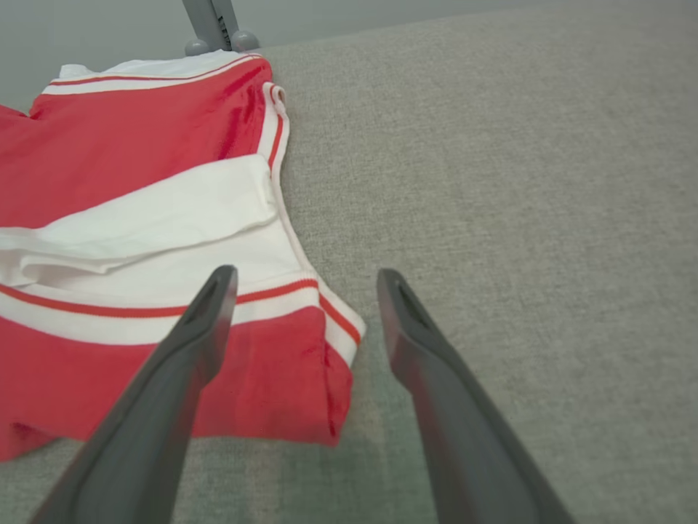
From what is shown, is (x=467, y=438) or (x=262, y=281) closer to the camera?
(x=467, y=438)

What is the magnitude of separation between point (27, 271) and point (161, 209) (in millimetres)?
59

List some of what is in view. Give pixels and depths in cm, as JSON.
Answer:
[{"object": "T-shirt", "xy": [137, 137], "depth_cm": 19.0}]

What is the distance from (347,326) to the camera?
0.432 feet

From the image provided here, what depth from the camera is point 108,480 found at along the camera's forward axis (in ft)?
0.165

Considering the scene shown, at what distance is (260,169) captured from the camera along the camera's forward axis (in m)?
0.163

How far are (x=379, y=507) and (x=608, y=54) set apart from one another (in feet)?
0.861

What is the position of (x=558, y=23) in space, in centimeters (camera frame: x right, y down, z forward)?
(13.5, -15.4, 23.7)

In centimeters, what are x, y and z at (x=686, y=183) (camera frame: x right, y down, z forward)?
(14.7, -3.4, 16.4)

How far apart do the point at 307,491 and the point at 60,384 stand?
0.322 ft

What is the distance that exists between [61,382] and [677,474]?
207 millimetres

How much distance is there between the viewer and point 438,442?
6.8cm

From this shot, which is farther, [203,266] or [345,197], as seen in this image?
[345,197]

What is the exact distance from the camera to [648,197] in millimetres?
160

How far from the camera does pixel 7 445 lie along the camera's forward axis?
0.114 meters

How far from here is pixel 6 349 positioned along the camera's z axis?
12.6 cm

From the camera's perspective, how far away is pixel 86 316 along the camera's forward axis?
0.433 feet

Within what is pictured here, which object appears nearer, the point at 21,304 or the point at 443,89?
the point at 21,304
